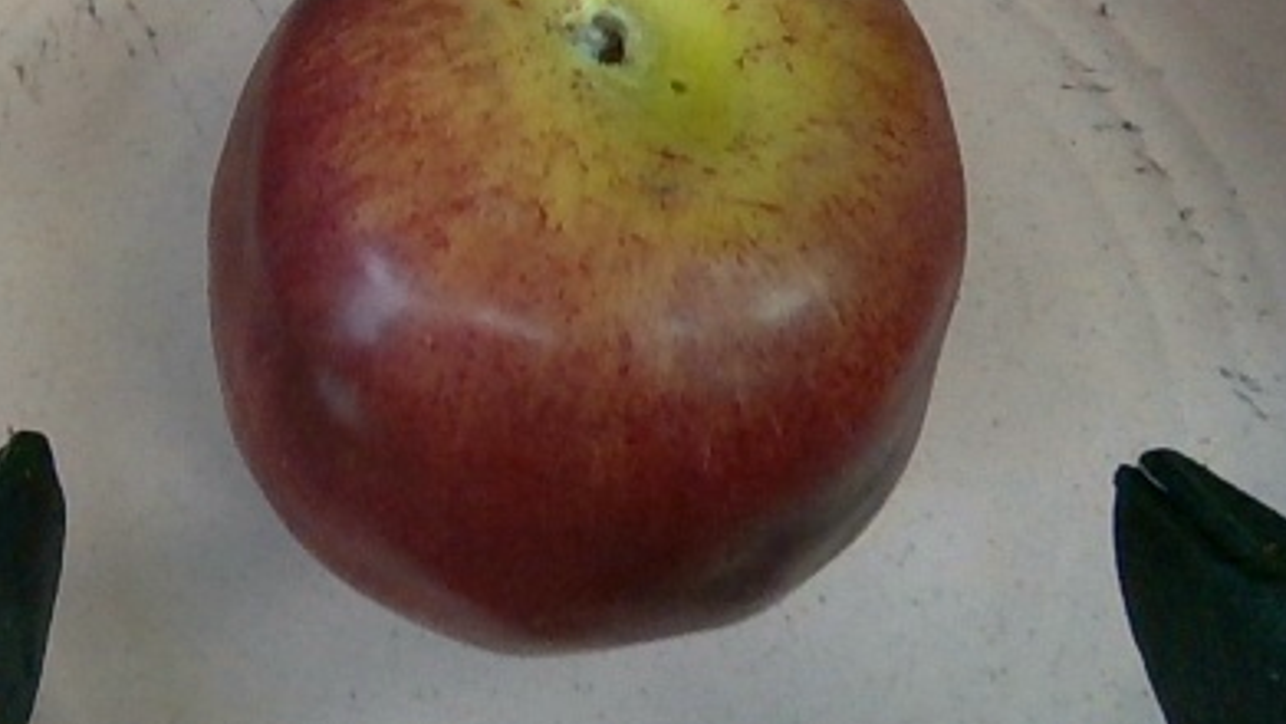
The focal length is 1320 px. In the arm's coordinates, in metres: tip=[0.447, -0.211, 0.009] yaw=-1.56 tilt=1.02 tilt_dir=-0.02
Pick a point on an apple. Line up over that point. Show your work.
Apple: at (587, 235)
Where the gripper would land: (566, 504)
Offset right in the picture ≈ 0.001 m
Offset up in the picture ≈ 0.019 m
Picture right, in the arm's axes = (cos(yaw), sin(yaw)) = (cos(-1.56), sin(-1.56)) = (0.011, -1.000)
Picture up, in the arm's axes = (-sin(yaw), cos(yaw)) = (1.000, 0.011)
Move = offset right × picture right + offset up × picture up = 0.001 × (0.011, -1.000) + 0.019 × (1.000, 0.011) = (0.019, -0.001) m
New position = tip + move = (0.447, -0.211) + (0.019, -0.001) = (0.466, -0.212) m
Length of the move = √(0.019² + (-0.001)²) = 0.019 m
Lined up to begin with (within 0.02 m)? 0.019 < 0.02, so yes
